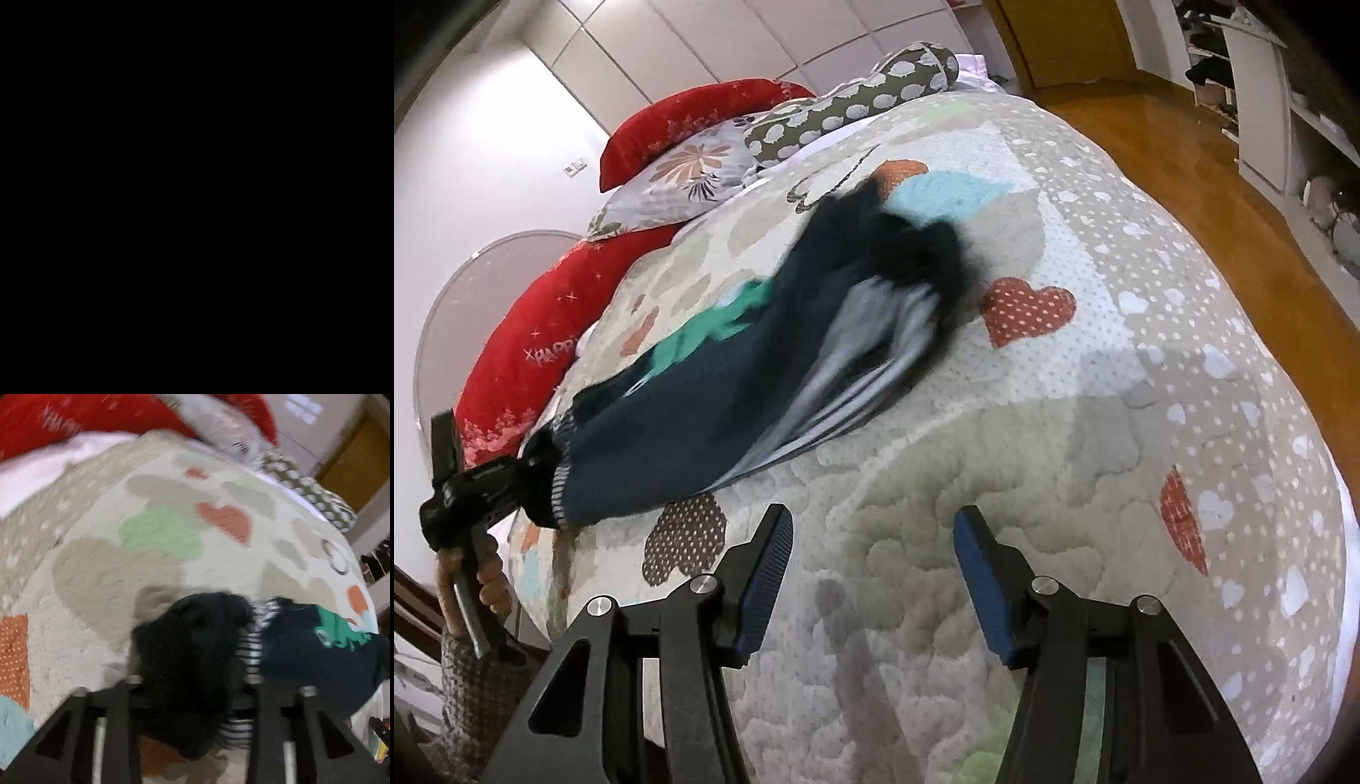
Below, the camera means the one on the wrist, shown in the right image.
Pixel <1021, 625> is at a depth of 6.5 centimeters.
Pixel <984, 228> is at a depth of 19.4 centimeters.
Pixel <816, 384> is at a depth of 16.9 centimeters.
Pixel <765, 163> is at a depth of 58.1 centimeters.
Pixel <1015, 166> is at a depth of 21.0 centimeters.
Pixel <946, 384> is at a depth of 15.6 centimeters.
